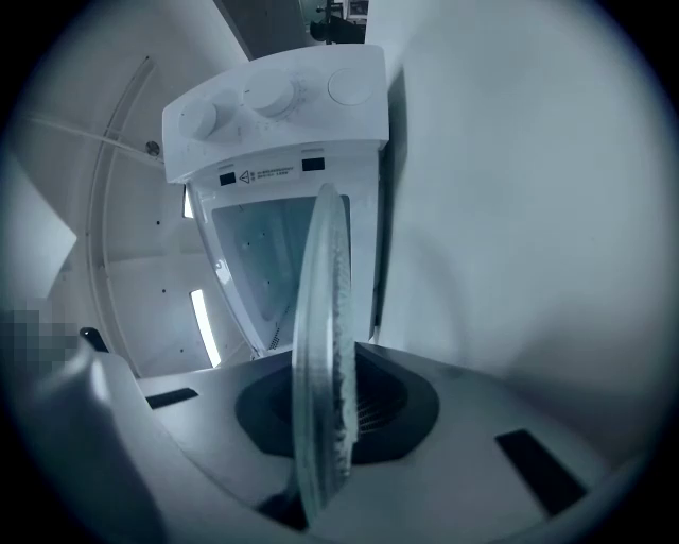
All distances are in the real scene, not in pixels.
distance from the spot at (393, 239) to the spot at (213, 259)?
~24.6 cm
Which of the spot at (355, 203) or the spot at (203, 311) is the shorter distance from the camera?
The spot at (355, 203) is closer.
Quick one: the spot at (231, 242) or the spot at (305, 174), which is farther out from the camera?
The spot at (231, 242), by depth.
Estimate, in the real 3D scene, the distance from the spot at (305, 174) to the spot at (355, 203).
The distance is about 6.0 cm.
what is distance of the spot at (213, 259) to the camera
It's about 19.6 cm away.
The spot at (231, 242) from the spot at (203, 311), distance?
Roughly 255.7 cm in a straight line.
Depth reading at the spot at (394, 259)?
Looks like 18.2 cm.
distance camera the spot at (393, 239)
18.1 cm from the camera.
